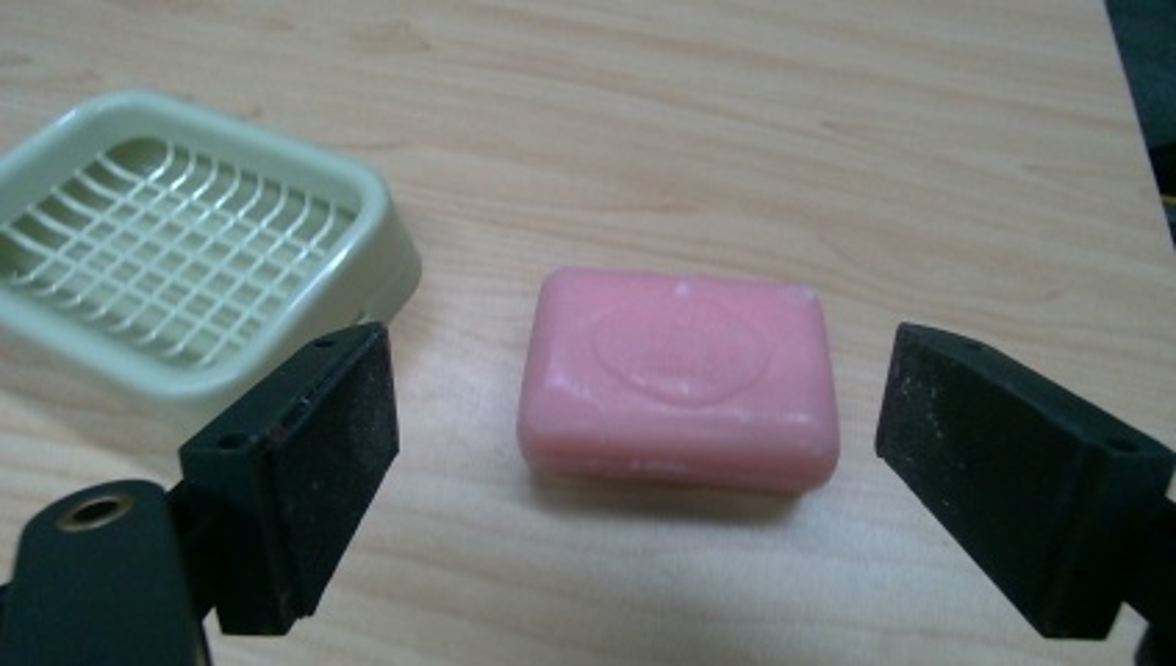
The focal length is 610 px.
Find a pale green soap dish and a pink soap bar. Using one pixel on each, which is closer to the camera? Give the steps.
Pale green soap dish: pixel (206, 242), depth ≈ 18.5 cm
Pink soap bar: pixel (680, 373), depth ≈ 14.6 cm
Compare the depths: 14.6 < 18.5
Closer: pink soap bar
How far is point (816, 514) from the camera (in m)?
0.157
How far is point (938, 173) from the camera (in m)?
0.225
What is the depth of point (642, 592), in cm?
14.6
